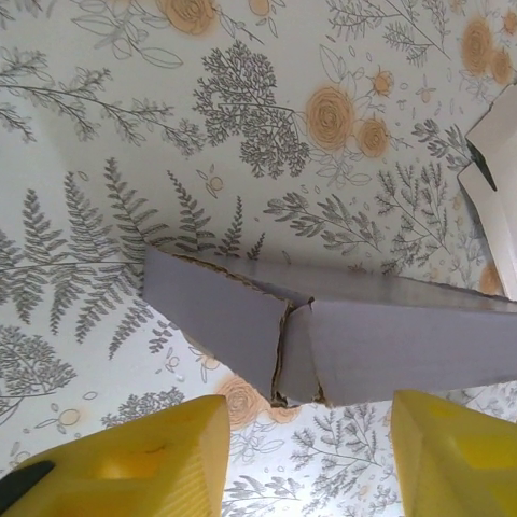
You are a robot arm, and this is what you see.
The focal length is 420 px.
Input: What would it take, sideways and vertically, for the arm to point at the paper box at column 329, row 336?
Output: right: 0.5 cm, up: 0.0 cm
Input: How far is the paper box at column 329, row 336 beyond where the jaws currently end, along the gripper axis?
Output: about 2.8 cm
